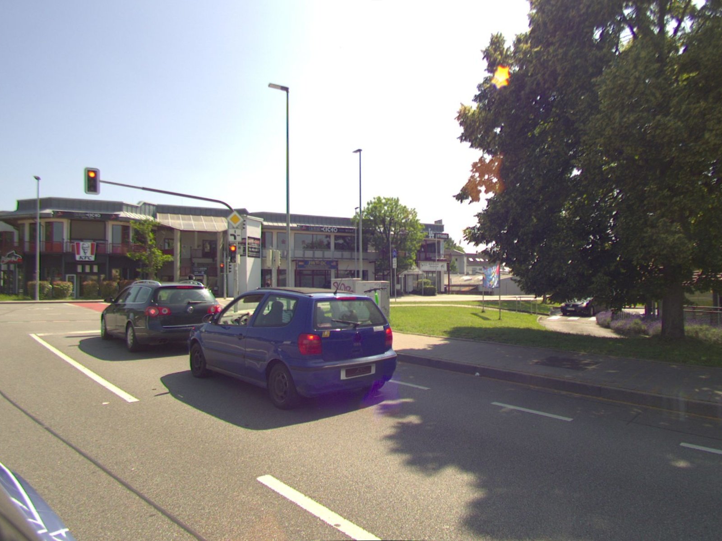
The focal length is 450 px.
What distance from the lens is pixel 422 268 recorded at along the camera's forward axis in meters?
55.9

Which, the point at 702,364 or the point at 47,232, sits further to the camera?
the point at 47,232

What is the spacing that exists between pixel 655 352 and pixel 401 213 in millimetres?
42865

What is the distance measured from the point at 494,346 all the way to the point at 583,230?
3544mm

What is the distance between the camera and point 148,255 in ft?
152

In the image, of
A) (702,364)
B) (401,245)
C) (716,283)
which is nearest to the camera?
(702,364)

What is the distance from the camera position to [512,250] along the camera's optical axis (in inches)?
415

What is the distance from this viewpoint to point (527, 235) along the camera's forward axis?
32.4 ft

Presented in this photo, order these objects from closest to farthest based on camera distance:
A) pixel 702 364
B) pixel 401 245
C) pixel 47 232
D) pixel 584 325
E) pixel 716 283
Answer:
1. pixel 702 364
2. pixel 716 283
3. pixel 584 325
4. pixel 47 232
5. pixel 401 245

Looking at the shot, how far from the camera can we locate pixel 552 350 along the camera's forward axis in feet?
28.5

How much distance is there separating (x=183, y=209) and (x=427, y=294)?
27860 millimetres

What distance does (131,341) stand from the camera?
9.40 m

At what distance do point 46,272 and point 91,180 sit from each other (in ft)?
93.3

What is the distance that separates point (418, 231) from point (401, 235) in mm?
1916

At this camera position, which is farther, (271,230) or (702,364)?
(271,230)

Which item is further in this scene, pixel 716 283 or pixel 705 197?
pixel 716 283

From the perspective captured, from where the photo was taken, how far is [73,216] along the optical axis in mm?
40782

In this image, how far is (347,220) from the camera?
53294mm

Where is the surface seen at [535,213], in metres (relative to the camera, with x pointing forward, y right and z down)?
(10.92, 4.33, -1.38)

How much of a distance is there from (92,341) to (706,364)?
13127mm

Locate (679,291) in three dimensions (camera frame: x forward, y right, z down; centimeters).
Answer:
(984, 718, 45)

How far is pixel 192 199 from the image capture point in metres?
20.8

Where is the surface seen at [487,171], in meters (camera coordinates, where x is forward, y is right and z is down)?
(10.53, 3.01, -2.29)
